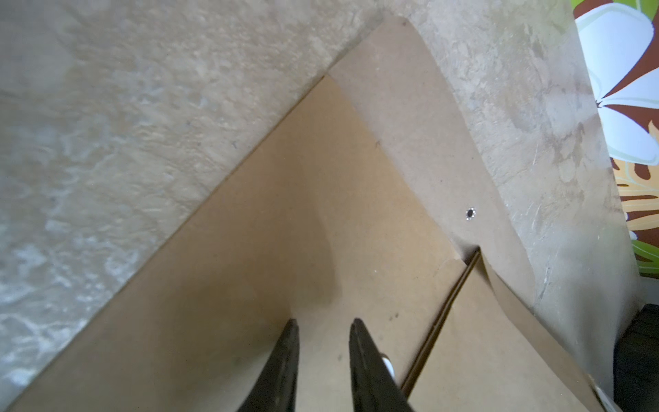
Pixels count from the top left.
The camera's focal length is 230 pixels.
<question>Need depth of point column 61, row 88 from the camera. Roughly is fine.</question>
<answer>around 69 mm</answer>
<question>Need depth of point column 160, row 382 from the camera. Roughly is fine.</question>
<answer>around 78 mm</answer>
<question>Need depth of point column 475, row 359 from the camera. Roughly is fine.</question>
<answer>around 158 mm</answer>
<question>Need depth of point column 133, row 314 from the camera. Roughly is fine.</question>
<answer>around 74 mm</answer>
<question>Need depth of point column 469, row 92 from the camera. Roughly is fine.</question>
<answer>around 160 mm</answer>
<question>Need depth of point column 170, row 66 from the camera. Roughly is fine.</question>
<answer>around 81 mm</answer>
